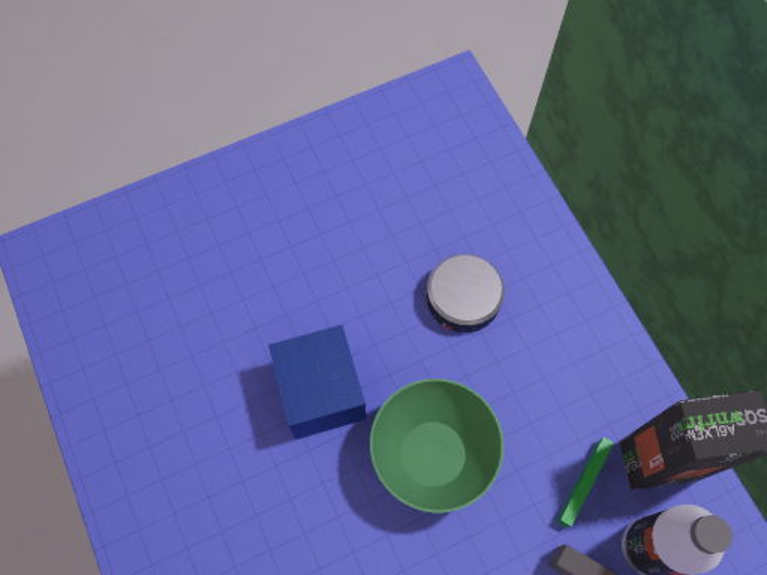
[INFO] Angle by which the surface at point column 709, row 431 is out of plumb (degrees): 90
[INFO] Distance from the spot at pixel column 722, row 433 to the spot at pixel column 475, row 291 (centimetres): 30.0
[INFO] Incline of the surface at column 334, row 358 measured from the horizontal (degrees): 0
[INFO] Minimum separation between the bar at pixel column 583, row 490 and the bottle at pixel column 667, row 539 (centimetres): 5.2
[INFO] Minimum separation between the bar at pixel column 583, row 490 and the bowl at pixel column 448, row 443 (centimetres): 8.6
